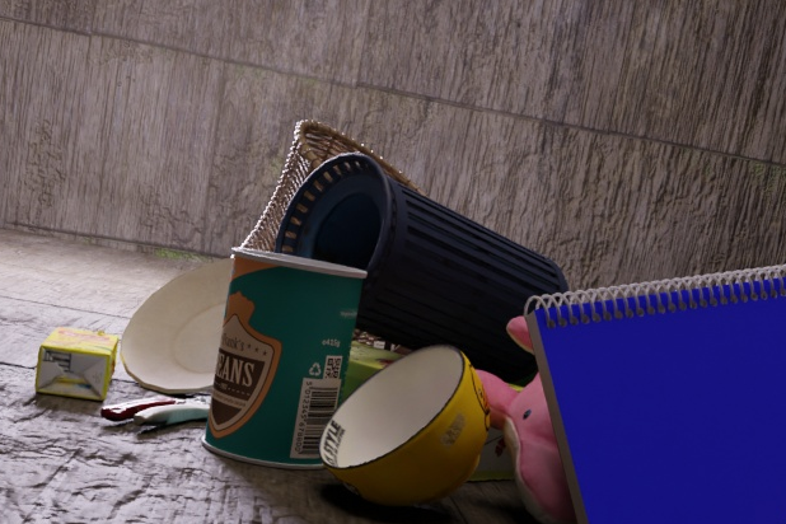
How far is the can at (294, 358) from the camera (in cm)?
85.8
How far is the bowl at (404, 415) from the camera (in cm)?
77.4
